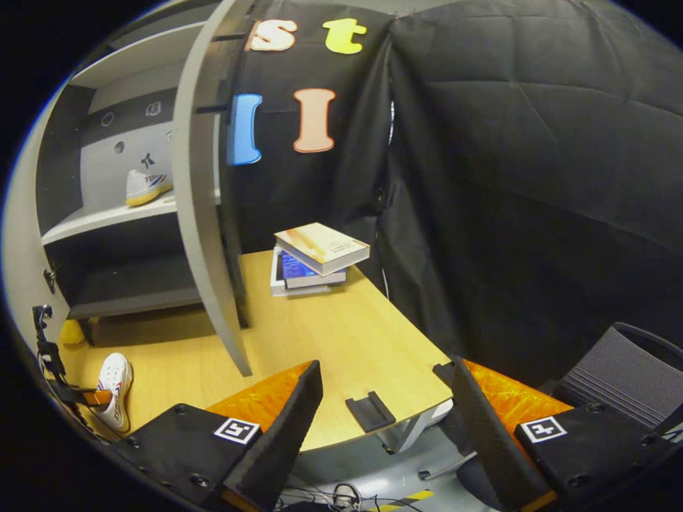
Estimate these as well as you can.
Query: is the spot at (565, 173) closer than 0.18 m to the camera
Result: Nope
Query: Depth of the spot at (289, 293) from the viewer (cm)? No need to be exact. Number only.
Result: 68
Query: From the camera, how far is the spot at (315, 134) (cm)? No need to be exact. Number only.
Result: 88
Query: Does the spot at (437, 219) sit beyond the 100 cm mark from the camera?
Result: Nope
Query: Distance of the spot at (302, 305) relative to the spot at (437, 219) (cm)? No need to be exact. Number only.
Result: 53
